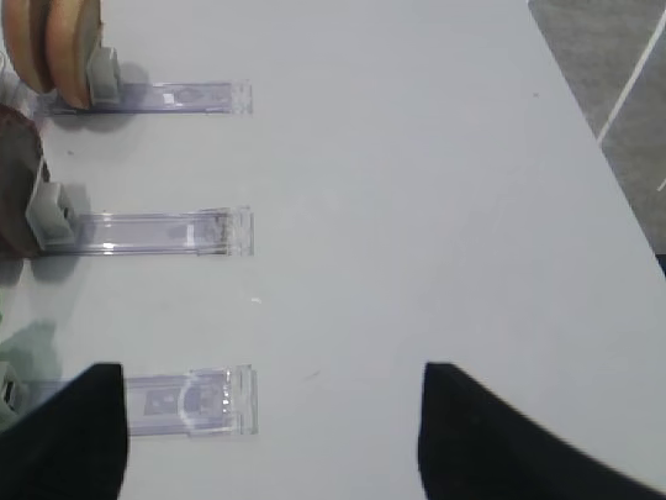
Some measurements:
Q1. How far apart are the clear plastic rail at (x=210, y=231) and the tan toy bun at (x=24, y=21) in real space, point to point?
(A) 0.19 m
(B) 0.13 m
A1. (A)

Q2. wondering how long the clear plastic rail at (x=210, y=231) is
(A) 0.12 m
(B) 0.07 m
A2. (A)

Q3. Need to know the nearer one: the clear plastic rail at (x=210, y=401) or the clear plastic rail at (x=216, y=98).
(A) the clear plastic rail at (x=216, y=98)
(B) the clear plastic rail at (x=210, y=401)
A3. (B)

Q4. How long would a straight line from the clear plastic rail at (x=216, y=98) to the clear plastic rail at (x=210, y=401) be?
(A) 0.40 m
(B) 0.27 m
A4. (B)

